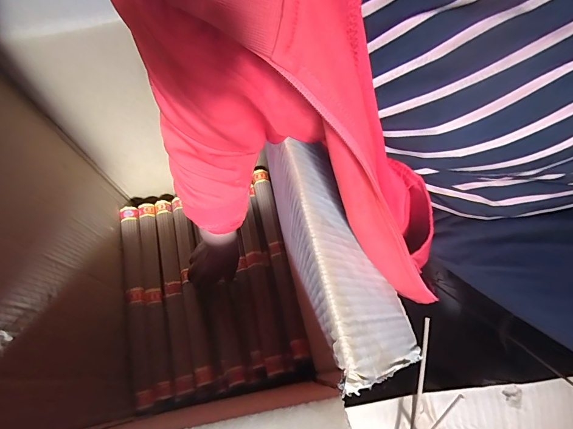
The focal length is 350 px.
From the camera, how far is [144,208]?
691 mm

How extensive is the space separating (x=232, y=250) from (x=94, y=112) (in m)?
0.28

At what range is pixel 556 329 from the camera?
326 mm

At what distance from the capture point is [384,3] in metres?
0.17

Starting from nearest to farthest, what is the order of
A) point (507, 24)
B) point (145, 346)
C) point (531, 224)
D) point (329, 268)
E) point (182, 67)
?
point (507, 24) → point (182, 67) → point (329, 268) → point (531, 224) → point (145, 346)

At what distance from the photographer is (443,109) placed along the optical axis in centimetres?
19.4

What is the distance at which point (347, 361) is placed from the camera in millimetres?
248

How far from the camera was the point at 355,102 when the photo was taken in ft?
0.60

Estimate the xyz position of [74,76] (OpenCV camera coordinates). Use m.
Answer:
(-0.272, -0.177, 0.449)

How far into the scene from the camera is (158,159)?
0.62 meters

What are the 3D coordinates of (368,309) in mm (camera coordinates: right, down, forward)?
(72, 83, 305)

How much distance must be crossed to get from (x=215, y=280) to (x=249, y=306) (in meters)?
0.07

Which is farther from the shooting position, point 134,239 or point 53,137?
point 134,239

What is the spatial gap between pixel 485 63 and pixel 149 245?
62.3 centimetres

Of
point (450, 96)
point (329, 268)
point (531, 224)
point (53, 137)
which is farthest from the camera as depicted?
point (53, 137)

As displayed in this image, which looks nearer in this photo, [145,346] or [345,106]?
[345,106]

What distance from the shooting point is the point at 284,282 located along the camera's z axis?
1.971 ft

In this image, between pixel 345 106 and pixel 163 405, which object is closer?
pixel 345 106

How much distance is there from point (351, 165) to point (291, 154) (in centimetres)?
9.3

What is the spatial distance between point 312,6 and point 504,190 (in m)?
0.24

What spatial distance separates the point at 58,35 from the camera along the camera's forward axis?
1.339 ft

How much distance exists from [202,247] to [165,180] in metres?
0.21

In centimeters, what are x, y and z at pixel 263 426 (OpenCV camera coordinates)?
(-1.5, 13.7, 22.5)
